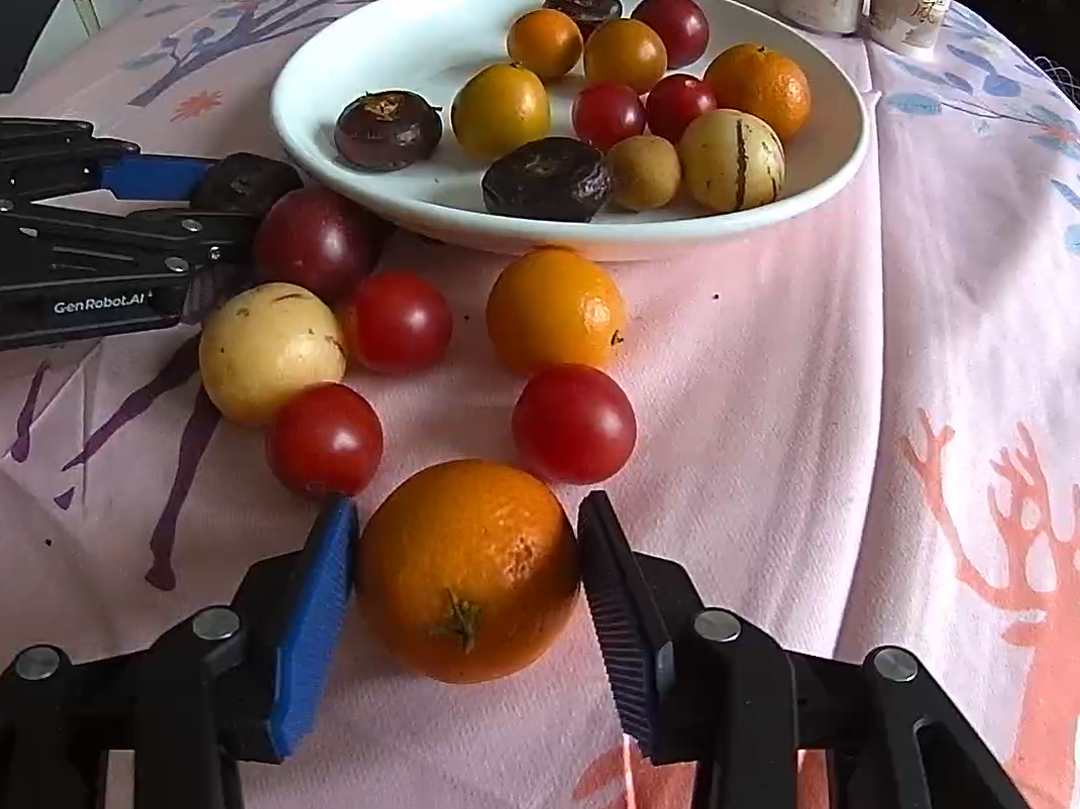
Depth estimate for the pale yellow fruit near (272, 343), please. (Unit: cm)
16.0 cm

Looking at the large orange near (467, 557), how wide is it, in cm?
4.2 cm

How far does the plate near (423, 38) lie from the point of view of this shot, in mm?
308 mm

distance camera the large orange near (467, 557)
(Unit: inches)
4.1 in

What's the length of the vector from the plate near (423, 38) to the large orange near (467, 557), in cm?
29.0 cm

